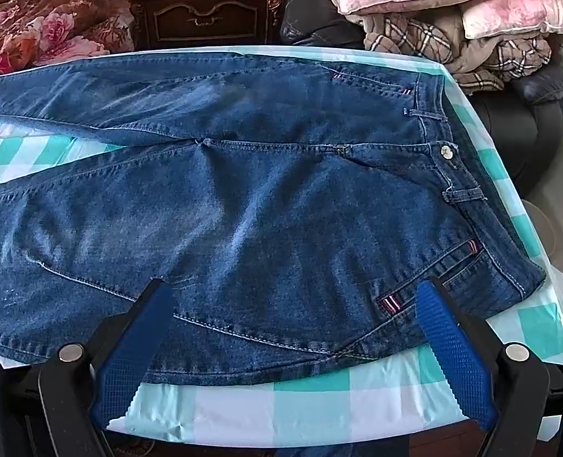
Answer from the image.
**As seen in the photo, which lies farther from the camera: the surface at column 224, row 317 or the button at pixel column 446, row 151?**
button at pixel column 446, row 151

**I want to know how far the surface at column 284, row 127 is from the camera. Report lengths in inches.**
14.8

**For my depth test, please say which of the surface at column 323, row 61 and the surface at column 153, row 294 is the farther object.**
surface at column 323, row 61

